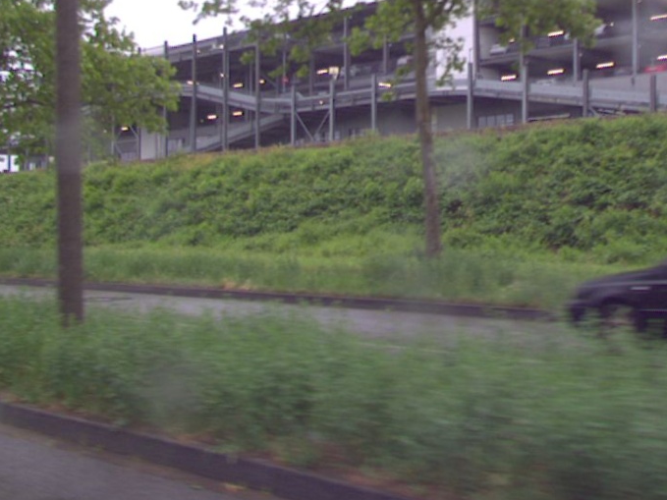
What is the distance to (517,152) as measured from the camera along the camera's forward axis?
127 ft

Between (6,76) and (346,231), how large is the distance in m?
14.7

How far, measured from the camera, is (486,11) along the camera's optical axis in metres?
20.1

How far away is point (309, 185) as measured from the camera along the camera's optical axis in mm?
46741

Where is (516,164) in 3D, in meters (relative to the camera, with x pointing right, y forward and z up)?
(7.36, 38.47, 3.32)

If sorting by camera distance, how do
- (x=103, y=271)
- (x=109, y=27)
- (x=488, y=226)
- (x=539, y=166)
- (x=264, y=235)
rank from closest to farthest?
(x=103, y=271) → (x=109, y=27) → (x=488, y=226) → (x=539, y=166) → (x=264, y=235)

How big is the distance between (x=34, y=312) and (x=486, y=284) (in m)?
7.15

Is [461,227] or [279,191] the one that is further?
[279,191]

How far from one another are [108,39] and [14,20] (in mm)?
3685

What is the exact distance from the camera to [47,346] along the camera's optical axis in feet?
27.4

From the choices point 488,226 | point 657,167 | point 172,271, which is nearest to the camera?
point 172,271

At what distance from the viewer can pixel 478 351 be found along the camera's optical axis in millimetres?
15037

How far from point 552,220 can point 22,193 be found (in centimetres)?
4799

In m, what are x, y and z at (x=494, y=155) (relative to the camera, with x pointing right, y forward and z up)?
(6.73, 40.02, 3.80)

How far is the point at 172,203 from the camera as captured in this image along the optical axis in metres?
51.7

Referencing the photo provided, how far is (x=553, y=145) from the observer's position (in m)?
37.9

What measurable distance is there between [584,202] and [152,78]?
1518 cm

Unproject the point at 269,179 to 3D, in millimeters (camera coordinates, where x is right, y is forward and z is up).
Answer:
(-3102, 49566, 3493)

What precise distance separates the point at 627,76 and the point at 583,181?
4024 cm

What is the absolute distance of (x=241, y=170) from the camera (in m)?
53.7

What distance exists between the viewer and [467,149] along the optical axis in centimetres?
4170

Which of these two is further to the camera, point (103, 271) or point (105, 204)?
point (105, 204)

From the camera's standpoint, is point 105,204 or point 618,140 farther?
point 105,204
